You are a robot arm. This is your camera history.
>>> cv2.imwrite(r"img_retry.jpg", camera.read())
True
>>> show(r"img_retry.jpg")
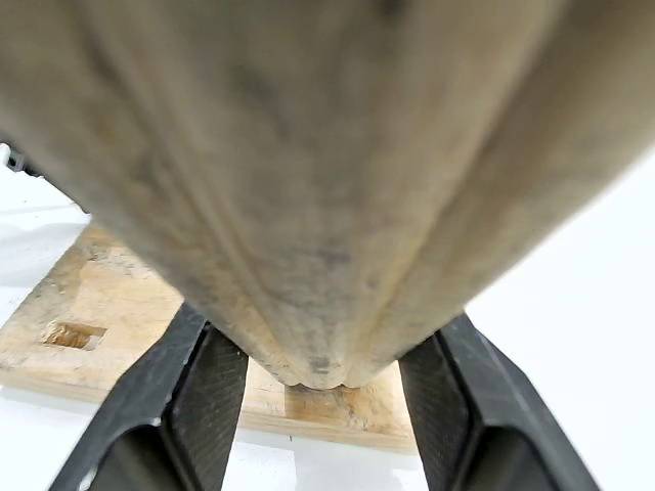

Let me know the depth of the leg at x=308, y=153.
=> 48 millimetres
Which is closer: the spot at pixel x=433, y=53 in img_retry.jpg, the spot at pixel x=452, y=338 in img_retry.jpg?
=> The spot at pixel x=433, y=53 in img_retry.jpg
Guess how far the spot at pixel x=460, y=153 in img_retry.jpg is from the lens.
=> 49 millimetres
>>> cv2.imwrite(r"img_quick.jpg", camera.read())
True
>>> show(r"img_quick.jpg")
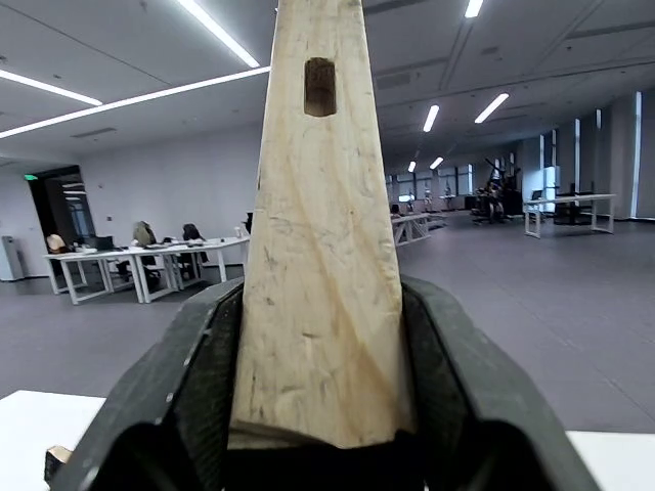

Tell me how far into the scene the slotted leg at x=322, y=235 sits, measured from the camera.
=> 82 millimetres
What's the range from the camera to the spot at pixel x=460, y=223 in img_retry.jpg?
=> 55 millimetres
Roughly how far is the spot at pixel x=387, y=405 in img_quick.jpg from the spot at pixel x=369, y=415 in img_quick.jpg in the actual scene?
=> 4 millimetres
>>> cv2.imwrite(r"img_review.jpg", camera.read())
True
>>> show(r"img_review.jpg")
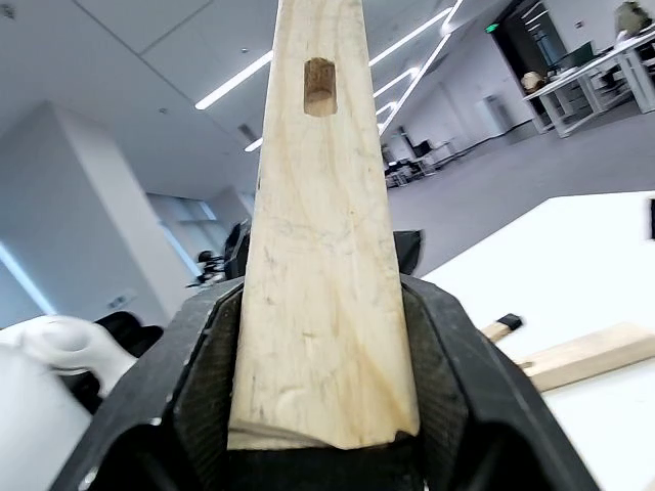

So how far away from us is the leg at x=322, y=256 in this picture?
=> 78 millimetres
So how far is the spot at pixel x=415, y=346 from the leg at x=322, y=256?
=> 30 millimetres
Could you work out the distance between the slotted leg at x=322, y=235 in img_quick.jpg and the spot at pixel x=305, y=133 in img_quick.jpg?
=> 35 millimetres
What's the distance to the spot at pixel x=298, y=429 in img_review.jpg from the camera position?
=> 63 millimetres
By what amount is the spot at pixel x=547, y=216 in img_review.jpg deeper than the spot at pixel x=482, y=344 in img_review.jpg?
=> 567 millimetres
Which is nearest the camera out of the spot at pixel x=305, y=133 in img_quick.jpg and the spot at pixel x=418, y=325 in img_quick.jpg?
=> The spot at pixel x=418, y=325 in img_quick.jpg
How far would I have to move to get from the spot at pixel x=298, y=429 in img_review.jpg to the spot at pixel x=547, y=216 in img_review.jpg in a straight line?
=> 737 millimetres
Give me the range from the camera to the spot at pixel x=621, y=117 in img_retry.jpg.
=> 46 millimetres
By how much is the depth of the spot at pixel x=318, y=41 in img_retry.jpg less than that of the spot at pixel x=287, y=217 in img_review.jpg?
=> 43 millimetres
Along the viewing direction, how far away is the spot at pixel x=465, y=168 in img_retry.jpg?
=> 51 millimetres
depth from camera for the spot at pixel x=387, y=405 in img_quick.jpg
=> 67 millimetres
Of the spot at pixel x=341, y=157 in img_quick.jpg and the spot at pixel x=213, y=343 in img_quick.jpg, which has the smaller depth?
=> The spot at pixel x=213, y=343 in img_quick.jpg
